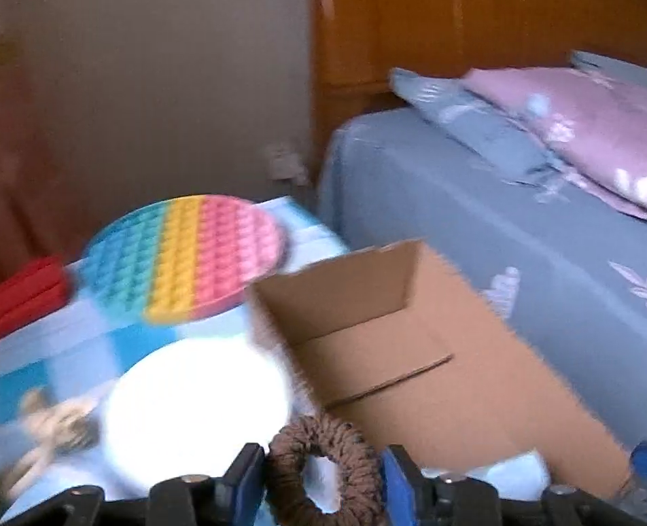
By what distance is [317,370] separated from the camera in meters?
0.336

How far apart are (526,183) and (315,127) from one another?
530mm

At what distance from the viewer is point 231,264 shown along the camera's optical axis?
1.436ft

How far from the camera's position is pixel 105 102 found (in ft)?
3.190

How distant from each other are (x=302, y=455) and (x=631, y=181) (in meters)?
0.796

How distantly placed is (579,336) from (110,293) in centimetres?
58.1

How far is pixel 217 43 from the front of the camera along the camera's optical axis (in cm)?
103.0

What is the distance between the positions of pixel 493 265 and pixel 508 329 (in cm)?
50.2

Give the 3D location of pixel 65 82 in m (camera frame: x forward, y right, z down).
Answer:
(0.904, -0.524, -0.388)

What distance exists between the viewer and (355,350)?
1.149 ft

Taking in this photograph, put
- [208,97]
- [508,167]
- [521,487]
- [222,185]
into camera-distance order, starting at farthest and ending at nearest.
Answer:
[222,185], [208,97], [508,167], [521,487]

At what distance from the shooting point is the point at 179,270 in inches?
16.87

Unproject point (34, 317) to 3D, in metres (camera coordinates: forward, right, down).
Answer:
(0.389, -0.252, 0.040)

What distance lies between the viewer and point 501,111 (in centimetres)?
92.4

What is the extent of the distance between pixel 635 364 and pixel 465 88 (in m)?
0.673

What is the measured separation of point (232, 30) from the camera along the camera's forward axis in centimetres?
102.9

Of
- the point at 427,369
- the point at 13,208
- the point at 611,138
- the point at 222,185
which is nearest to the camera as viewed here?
the point at 427,369

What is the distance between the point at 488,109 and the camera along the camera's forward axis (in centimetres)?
93.6

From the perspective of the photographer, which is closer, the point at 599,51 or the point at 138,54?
the point at 138,54

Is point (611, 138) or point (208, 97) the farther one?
point (208, 97)

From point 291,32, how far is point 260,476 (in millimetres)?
1143

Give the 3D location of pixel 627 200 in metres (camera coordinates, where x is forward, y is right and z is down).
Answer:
(0.746, 0.512, -0.122)
